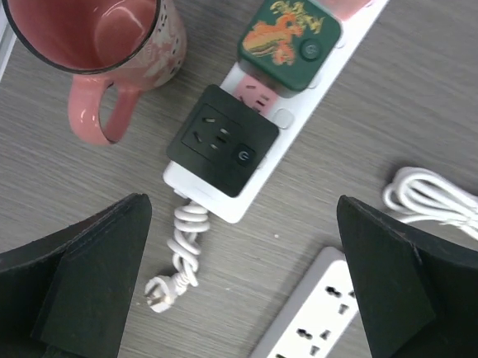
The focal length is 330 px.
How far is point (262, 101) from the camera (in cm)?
27.7
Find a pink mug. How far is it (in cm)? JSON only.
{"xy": [102, 21], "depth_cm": 28.5}
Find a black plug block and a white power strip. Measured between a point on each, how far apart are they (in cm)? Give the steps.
Black plug block: pixel (223, 139), depth ~ 22.0 cm
White power strip: pixel (320, 308), depth ~ 30.2 cm
Difference in the image plane ~ 17.5 cm
Depth difference = 30.2 - 22.0 = 8.2 cm
Distance = sqrt(difference in the image plane**2 + depth difference**2) = sqrt(17.5**2 + 8.2**2) = 19.3 cm
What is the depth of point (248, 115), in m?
0.22
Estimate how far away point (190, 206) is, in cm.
29.1
